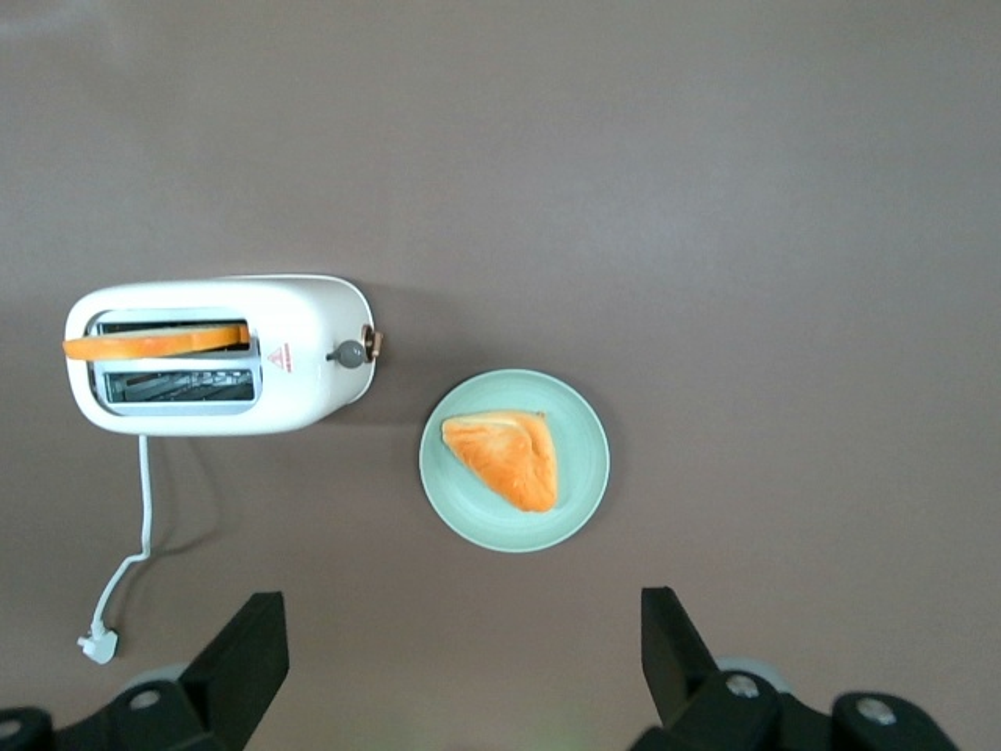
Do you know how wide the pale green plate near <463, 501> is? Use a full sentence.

The pale green plate near <463, 501> is approximately 7.9 inches in width.

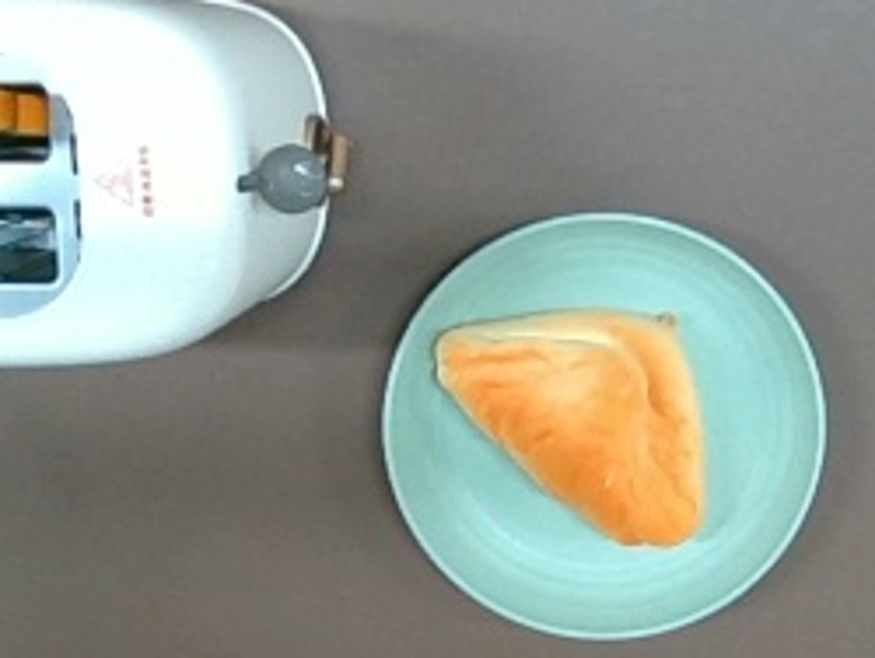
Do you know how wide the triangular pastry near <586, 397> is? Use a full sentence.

The triangular pastry near <586, 397> is approximately 3.9 inches in width.

